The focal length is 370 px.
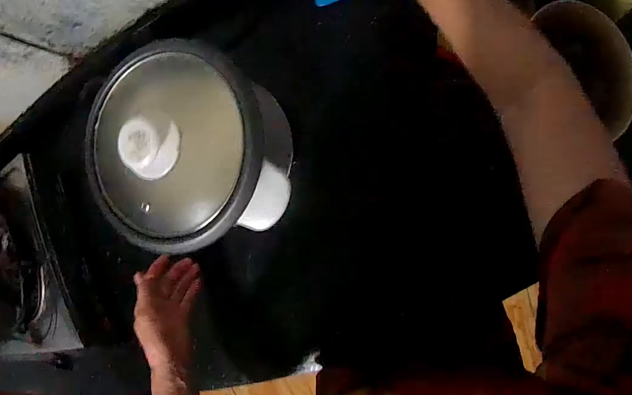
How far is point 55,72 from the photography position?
0.47 meters

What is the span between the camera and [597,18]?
28.8cm

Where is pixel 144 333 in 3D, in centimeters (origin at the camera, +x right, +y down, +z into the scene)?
(-18.6, 15.8, 36.3)

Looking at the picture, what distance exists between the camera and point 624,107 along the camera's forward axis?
0.31 meters

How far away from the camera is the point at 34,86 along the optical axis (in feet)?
1.51

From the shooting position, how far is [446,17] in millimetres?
285

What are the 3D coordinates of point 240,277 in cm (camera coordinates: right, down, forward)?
(-9.8, 10.7, 47.8)

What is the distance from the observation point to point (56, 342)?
0.47m

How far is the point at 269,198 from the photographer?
0.33m

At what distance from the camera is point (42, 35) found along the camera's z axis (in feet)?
1.22

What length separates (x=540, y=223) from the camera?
20.7cm
